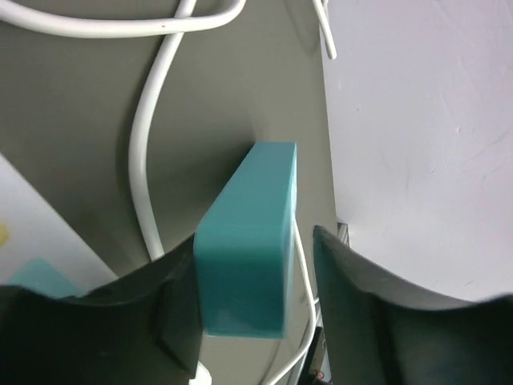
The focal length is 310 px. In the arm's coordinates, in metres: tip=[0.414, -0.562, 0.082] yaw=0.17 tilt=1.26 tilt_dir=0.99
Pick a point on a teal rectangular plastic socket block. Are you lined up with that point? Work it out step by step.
Teal rectangular plastic socket block: pixel (243, 238)
Going straight down, the gripper lands at: (175, 223)
Error right in the image ≈ -0.041 m (measured parallel to the ground, though from here the point appears right of the landing spot)
Error up in the image ≈ 0.008 m (measured parallel to the ground, though from here the point appears below the landing spot)
Image right, in the arm's axes = (cos(yaw), sin(yaw)) = (cos(0.17), sin(0.17)) = (0.986, 0.169)
Image up, in the arm's axes = (-sin(yaw), cos(yaw)) = (-0.169, 0.986)
Move = error right × image right + error up × image up = -0.041 × (0.986, 0.169) + 0.008 × (-0.169, 0.986) = (-0.042, 0.001) m
Target = tip + move = (0.414, -0.562) + (-0.042, 0.001) = (0.372, -0.561) m
Distance to move = √((-0.042)² + 0.001²) = 0.042 m
Lined up (within 0.02 m)? 0.042 ≥ 0.02, so no
